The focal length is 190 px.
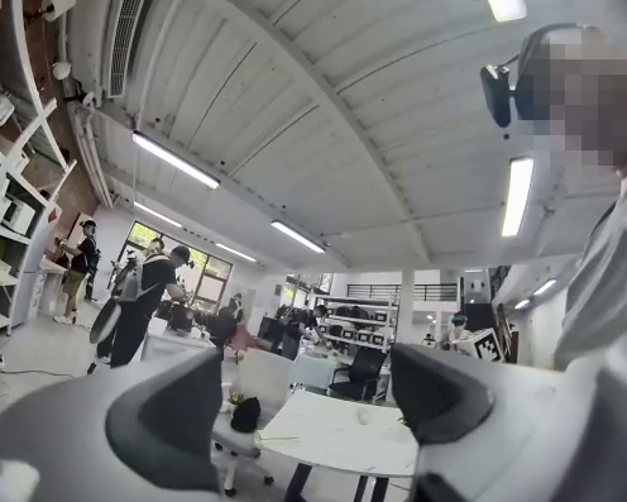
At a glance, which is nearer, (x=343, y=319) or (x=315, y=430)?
(x=315, y=430)

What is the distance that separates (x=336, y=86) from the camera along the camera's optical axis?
4.164 feet

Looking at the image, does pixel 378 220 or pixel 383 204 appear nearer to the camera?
pixel 383 204

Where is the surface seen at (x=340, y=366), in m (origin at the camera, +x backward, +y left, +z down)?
(-3.200, -0.517, 2.156)

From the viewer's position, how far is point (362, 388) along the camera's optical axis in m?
2.125

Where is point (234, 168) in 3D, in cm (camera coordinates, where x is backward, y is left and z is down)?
(-245.0, 111.1, -117.1)

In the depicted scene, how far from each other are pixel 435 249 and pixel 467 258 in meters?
0.645

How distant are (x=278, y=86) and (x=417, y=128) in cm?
128.6

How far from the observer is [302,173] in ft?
7.711

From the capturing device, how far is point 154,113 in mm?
1579

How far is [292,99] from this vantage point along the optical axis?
4.746 ft

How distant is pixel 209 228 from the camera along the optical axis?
13.532 ft

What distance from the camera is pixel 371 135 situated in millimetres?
1648

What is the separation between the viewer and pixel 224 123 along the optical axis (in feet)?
5.758

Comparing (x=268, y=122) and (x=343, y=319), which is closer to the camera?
(x=268, y=122)

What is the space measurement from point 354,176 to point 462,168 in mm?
1231

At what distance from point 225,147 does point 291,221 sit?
5.838 ft
